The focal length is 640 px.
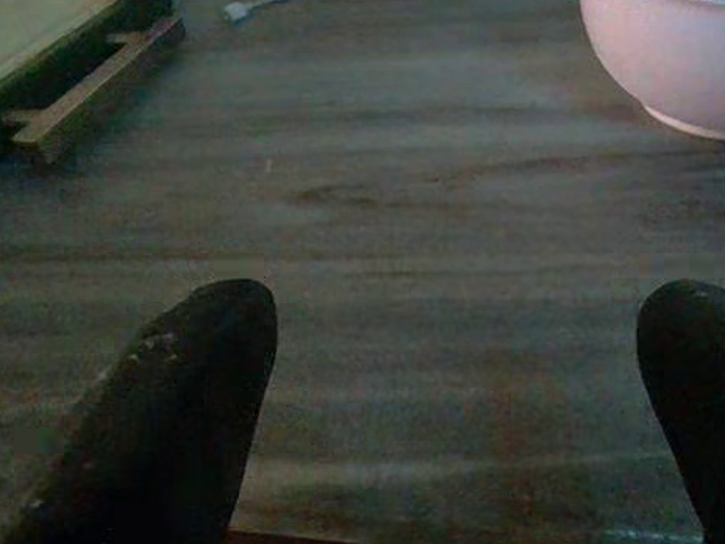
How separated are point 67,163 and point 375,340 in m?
0.153

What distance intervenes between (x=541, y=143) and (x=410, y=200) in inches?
2.53

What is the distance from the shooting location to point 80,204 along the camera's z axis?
23.2 cm

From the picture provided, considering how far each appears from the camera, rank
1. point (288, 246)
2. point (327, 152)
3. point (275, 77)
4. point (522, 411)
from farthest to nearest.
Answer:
point (275, 77), point (327, 152), point (288, 246), point (522, 411)

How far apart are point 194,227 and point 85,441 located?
0.160m

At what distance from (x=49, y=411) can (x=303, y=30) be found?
0.846 ft

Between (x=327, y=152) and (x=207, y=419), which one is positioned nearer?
(x=207, y=419)

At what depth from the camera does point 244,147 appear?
256 mm

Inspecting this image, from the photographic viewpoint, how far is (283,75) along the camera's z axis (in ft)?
1.013

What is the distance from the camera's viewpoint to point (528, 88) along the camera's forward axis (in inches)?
11.12

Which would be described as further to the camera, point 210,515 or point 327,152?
point 327,152

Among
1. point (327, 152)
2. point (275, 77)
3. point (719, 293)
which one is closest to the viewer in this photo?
point (719, 293)

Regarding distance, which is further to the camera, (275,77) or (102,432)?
(275,77)

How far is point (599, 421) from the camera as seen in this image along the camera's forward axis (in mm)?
147

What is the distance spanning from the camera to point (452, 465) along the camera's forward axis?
14.2 centimetres

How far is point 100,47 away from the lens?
319mm

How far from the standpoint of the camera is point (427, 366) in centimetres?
16.4

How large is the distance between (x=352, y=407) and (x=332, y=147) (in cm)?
12.7

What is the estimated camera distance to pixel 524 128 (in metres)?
0.255

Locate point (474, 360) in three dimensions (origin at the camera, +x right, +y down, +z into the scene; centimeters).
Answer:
(2.9, 2.3, 16.4)

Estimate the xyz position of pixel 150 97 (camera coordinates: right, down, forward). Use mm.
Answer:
(-94, -78, 296)

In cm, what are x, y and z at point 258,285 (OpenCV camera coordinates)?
(-1.6, 0.2, 10.2)

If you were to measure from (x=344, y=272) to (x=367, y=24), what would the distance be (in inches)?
8.44
